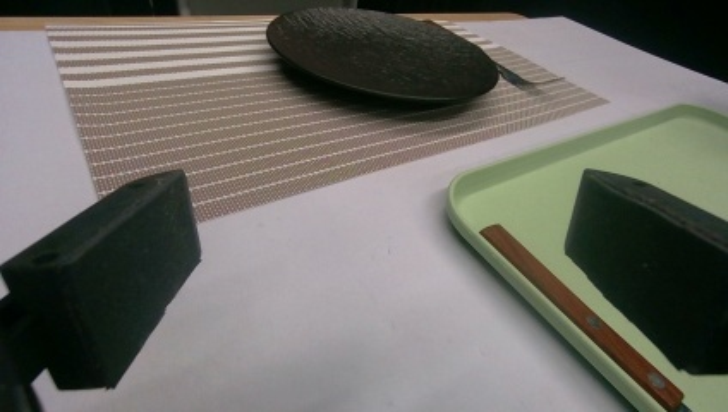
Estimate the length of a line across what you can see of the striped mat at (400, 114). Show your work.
Actual span ≈ 42.3 cm
Edge pixels: (77, 126), (587, 108)
Span in the image = √((587 − 77)² + (126 − 108)²) = 510 px
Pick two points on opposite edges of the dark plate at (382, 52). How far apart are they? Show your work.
Actual span ≈ 20.4 cm
Edge pixels: (266, 31), (498, 78)
Span in the image = √((498 − 266)² + (78 − 31)²) = 237 px
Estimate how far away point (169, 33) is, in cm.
33.7
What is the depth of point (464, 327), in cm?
15.8
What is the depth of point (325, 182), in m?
0.215
